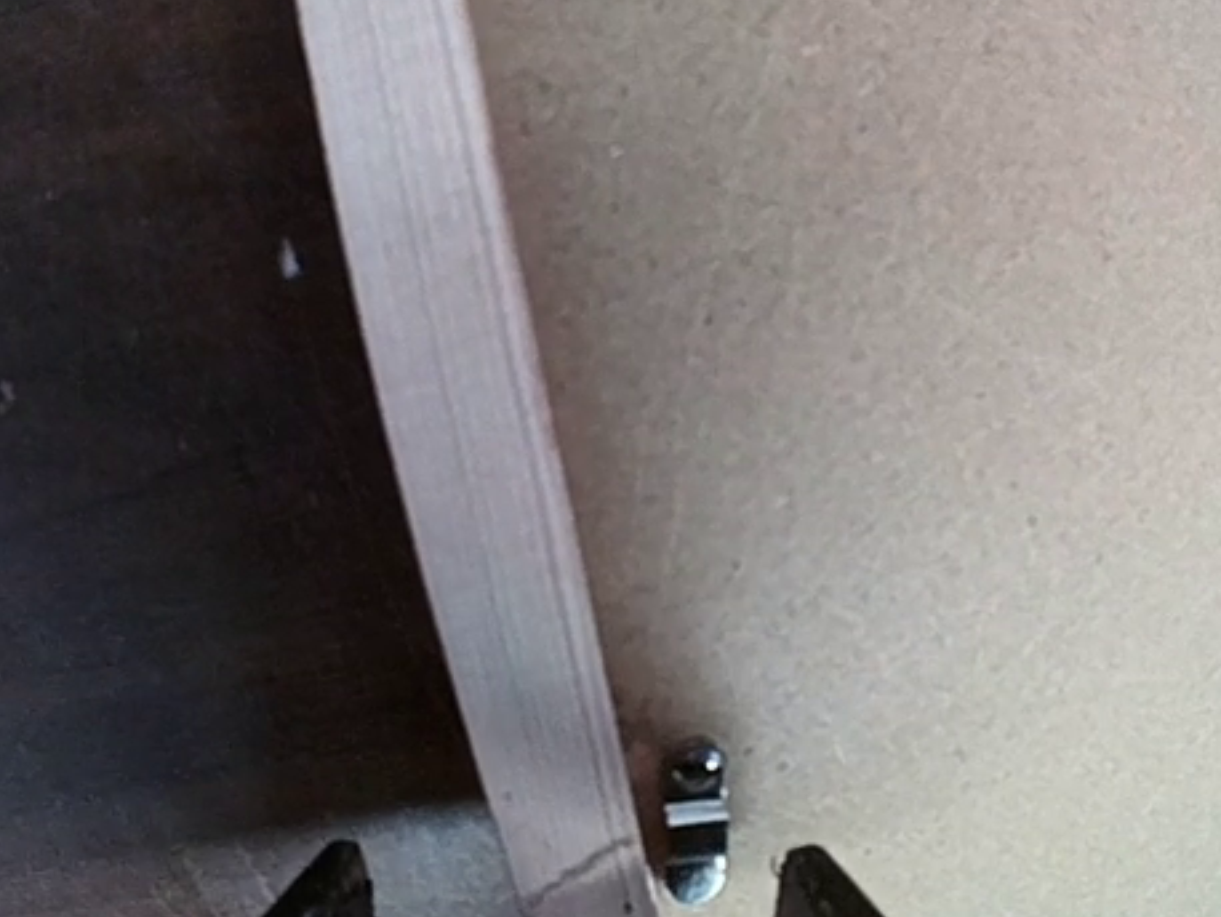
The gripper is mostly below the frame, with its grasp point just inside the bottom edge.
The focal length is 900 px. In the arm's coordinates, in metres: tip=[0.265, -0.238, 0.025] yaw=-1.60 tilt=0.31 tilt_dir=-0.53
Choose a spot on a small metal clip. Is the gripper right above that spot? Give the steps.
Small metal clip: at (691, 822)
Going straight down, the gripper lands at: (575, 892)
Error right in the picture ~ 0.015 m
Error up in the picture ~ 0.003 m
Picture right, in the arm's axes = (cos(yaw), sin(yaw)) = (cos(-1.60), sin(-1.60)) = (-0.029, -1.000)
Picture up, in the arm's axes = (-sin(yaw), cos(yaw)) = (1.000, -0.029)
Move = error right * picture right + error up * picture up = 0.015 * (-0.029, -1.000) + 0.003 * (1.000, -0.029) = (0.003, -0.015) m
New position = tip + move = (0.265, -0.238) + (0.003, -0.015) = (0.268, -0.253) m
Length of the move = sqrt(0.003**2 + (-0.015)**2) = 0.015 m
Lined up (within 0.02 m)? 0.015 < 0.02, so yes
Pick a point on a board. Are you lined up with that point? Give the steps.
Board: at (971, 294)
Going straight down, the gripper lands at: (575, 892)
Error right in the picture ~ 0.046 m
Error up in the picture ~ 0.067 m
Picture right, in the arm's axes = (cos(yaw), sin(yaw)) = (cos(-1.60), sin(-1.60)) = (-0.029, -1.000)
Picture up, in the arm's axes = (-sin(yaw), cos(yaw)) = (1.000, -0.029)
Move = error right * picture right + error up * picture up = 0.046 * (-0.029, -1.000) + 0.067 * (1.000, -0.029) = (0.066, -0.048) m
New position = tip + move = (0.265, -0.238) + (0.066, -0.048) = (0.331, -0.286) m
Length of the move = sqrt(0.066**2 + (-0.048)**2) = 0.082 m
Lined up (within 0.02 m)? 0.082 >= 0.02, so no
